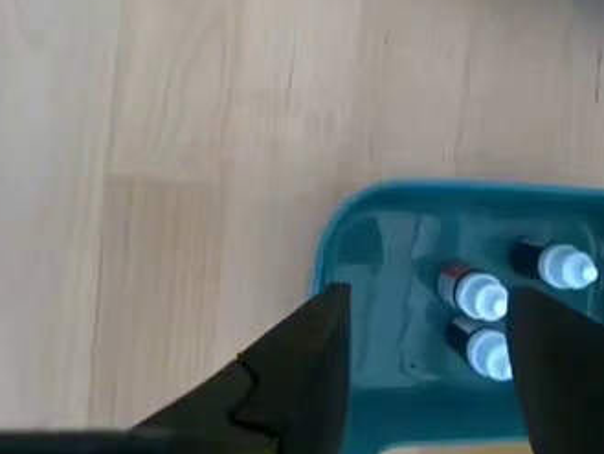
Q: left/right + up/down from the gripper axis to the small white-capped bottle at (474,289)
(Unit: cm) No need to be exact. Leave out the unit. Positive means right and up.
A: [3, -5]
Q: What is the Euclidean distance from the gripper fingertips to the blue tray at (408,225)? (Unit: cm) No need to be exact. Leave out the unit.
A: 15
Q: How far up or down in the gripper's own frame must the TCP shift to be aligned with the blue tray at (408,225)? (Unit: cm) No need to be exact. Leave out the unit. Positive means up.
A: -4
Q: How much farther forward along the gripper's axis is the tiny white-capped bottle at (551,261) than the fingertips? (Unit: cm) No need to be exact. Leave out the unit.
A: 12
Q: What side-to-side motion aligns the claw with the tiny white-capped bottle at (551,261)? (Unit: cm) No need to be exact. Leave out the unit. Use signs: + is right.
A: 6
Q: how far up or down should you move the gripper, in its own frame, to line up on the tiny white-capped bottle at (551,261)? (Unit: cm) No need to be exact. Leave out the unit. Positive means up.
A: -5
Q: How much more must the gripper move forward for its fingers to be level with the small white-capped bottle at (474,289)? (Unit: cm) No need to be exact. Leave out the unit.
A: 11
